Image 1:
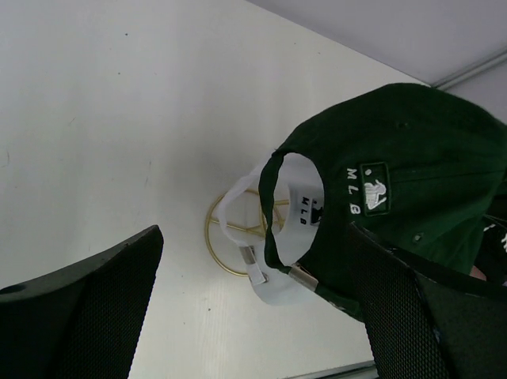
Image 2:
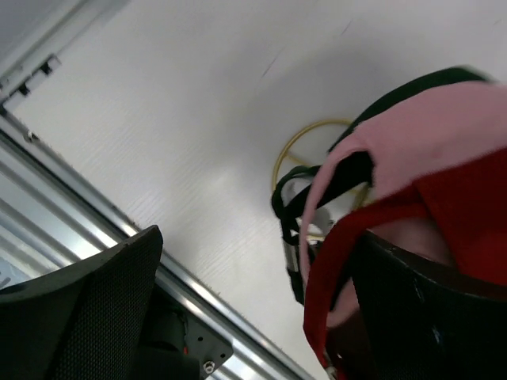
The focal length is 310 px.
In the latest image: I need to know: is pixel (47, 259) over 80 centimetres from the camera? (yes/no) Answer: No.
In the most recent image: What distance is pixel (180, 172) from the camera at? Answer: About 33.0 centimetres.
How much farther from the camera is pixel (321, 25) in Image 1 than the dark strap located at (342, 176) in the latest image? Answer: 55.4 centimetres.
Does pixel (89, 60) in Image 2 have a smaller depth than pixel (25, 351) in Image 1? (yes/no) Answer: No.
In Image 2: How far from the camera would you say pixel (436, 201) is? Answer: About 11.6 centimetres.
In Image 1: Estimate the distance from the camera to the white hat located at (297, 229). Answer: About 29.8 centimetres.
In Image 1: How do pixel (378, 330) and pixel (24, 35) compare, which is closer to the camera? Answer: Pixel (378, 330).
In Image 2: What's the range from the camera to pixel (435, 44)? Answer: About 34.6 centimetres.
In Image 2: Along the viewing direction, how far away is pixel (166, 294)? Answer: About 35.5 centimetres.
